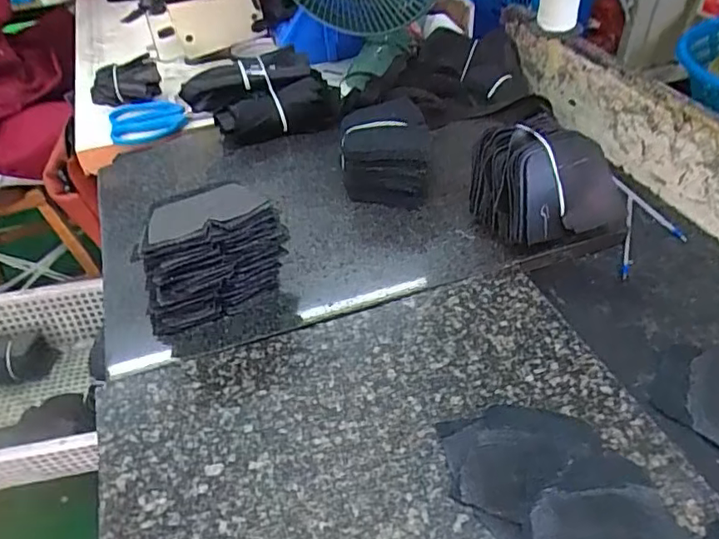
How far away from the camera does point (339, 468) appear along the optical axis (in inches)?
14.05

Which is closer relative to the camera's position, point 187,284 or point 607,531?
point 607,531

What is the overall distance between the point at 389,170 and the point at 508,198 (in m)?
0.115

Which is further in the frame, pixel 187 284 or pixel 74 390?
pixel 74 390

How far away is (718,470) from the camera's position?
1.191ft

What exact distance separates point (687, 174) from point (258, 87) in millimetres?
464

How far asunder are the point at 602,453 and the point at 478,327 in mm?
126

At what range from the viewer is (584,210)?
499 millimetres

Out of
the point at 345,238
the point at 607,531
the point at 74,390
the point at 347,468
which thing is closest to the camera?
the point at 607,531

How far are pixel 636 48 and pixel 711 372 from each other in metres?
2.432

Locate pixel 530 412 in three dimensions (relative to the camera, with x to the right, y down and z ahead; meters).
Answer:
(0.114, 0.095, 0.378)

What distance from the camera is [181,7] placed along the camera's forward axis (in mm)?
851

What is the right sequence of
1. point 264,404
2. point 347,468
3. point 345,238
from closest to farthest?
point 347,468
point 264,404
point 345,238

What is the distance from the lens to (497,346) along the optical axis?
1.405 feet

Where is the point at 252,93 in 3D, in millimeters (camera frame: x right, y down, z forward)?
(-120, -198, 640)

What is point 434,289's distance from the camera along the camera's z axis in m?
0.476

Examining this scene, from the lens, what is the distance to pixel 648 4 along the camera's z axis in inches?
91.96

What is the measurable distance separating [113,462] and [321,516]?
5.53 inches

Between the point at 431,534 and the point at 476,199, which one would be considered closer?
the point at 431,534

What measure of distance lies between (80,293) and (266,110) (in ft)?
1.975

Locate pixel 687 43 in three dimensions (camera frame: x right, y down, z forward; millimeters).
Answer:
(833, -573, 1442)

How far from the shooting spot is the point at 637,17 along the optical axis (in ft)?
7.634

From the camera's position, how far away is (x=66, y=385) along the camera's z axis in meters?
1.010
